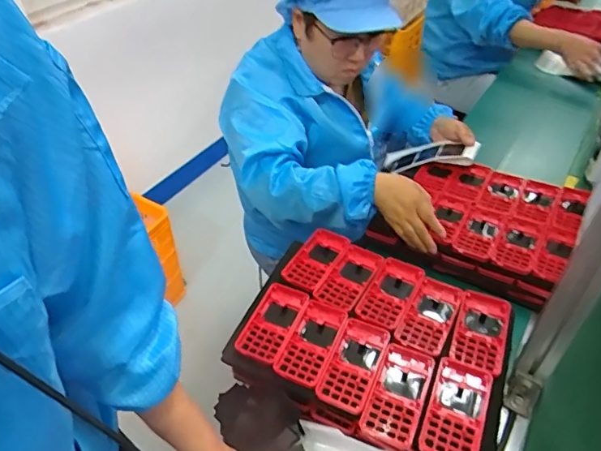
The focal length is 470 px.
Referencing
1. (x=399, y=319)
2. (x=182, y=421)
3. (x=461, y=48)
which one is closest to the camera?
(x=182, y=421)

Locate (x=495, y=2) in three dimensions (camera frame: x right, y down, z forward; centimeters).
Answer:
(68.1, -77.8, 168.0)

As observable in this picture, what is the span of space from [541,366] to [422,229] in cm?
27.1

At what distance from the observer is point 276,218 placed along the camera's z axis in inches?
36.57

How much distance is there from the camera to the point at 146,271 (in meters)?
0.435

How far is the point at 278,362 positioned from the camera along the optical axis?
0.631 metres

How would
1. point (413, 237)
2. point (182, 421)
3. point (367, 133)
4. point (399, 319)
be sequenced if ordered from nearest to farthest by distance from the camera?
point (182, 421), point (399, 319), point (413, 237), point (367, 133)

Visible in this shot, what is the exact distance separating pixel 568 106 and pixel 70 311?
1559 millimetres

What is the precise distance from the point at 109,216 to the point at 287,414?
37.1 centimetres

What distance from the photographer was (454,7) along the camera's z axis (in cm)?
173.1

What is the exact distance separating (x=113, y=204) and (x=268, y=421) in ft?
1.173

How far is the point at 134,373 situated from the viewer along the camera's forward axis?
1.418ft

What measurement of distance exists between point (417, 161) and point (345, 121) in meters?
0.176

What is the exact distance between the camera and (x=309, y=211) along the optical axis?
876 millimetres

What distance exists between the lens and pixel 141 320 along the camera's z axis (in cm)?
43.3

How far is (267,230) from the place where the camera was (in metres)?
1.141

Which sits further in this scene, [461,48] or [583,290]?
[461,48]

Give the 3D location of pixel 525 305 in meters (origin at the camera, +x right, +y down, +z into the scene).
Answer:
(0.388, 0.138, 0.832)

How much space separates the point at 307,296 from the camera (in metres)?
0.707

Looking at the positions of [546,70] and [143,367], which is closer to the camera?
[143,367]

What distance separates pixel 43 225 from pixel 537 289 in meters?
0.755

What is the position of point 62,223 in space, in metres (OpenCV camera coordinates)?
(-0.160, -0.001, 0.308)

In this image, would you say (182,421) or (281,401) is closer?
(182,421)
